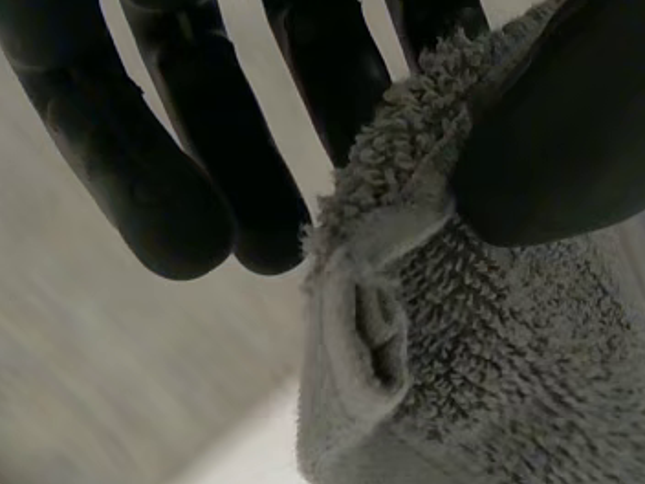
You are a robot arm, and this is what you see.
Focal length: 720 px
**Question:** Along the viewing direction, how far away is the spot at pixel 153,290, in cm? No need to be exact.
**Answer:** Roughly 64 cm

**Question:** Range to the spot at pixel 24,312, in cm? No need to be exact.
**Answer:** Roughly 62 cm

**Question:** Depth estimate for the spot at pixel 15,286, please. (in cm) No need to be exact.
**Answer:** Roughly 62 cm

